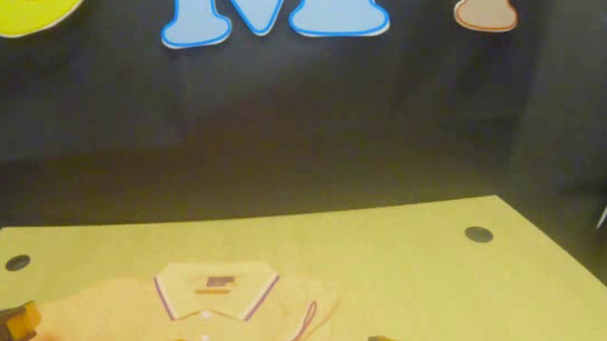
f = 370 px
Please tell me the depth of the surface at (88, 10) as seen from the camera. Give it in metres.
Around 0.449 m.
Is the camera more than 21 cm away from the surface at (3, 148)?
Yes.
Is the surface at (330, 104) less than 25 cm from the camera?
No.
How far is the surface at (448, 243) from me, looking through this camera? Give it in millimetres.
568 mm from the camera.
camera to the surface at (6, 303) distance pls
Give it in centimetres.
The surface at (6, 303) sits about 37.2 cm away.
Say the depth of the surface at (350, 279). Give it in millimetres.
490 mm, roughly.
